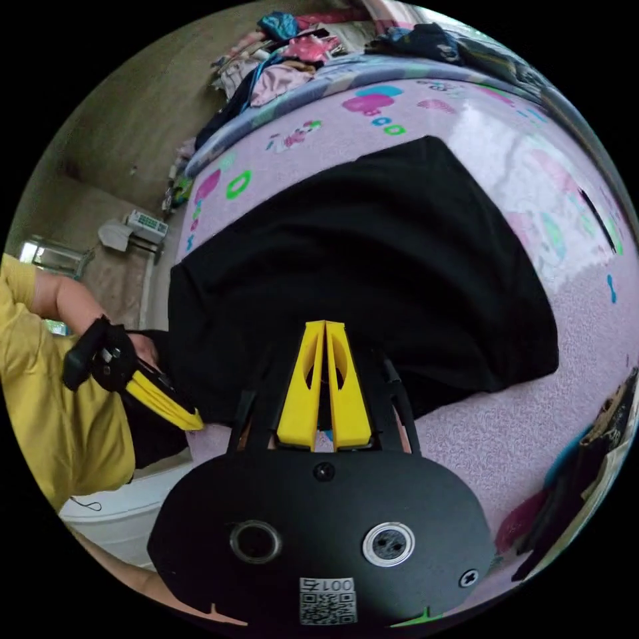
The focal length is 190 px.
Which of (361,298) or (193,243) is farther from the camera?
(193,243)

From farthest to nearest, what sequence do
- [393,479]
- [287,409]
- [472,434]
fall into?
[472,434], [287,409], [393,479]

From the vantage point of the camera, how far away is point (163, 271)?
183.7 centimetres

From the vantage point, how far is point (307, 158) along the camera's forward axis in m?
0.28

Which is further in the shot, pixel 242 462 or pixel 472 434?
pixel 472 434

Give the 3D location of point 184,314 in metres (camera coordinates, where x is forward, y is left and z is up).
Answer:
(0.284, 0.245, 0.021)

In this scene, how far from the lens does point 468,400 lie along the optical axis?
15.6 centimetres

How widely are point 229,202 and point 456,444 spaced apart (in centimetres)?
58.6

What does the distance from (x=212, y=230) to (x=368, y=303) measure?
0.39 metres

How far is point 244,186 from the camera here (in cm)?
33.9

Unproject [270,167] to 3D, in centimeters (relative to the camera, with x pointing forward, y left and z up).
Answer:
(31.8, 11.2, 35.1)

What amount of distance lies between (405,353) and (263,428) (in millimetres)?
151

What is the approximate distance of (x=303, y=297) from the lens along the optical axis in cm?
21.2

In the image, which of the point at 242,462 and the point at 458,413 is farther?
the point at 458,413

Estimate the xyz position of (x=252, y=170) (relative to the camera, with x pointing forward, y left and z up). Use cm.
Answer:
(34.2, 16.5, 37.4)

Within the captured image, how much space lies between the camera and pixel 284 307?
218 millimetres

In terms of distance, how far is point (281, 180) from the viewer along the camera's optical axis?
11.55 inches

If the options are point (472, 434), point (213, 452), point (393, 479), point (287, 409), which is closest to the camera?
point (393, 479)

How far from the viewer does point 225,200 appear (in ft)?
1.17

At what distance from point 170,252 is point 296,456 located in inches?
108.06

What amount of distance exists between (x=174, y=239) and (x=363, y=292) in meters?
2.68

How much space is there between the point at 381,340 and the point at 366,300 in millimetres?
44

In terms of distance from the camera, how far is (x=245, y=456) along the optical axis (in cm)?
4.6
